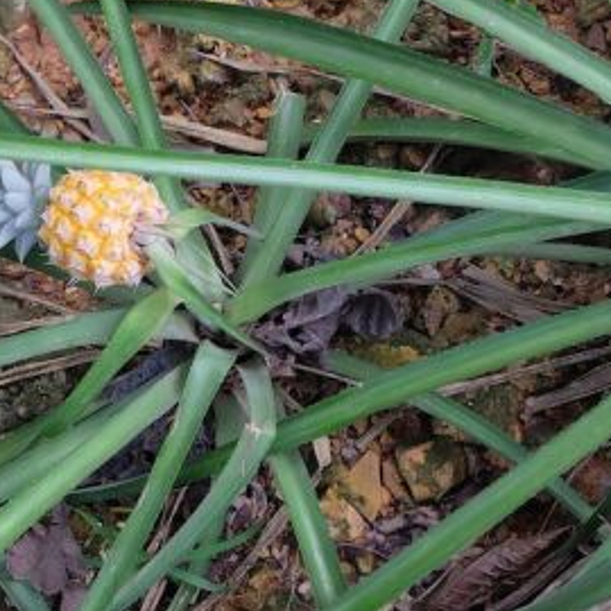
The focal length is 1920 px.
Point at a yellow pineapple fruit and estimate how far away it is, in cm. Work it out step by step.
Location: (102, 225)
Edges: (39, 231), (166, 220)
Size in pixels = √((166 − 39)² + (231 − 220)²) = 127 px
Actual size ≈ 11.6 cm
Depth = focal length × actual size ÷ size in pixels = 1920 × 11.6 ÷ 127 = 175.4 cm
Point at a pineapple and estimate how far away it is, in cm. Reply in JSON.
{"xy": [46, 211], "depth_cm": 178.3}
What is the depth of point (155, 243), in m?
1.82
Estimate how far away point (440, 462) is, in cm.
229.3
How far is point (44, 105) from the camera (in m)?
2.49
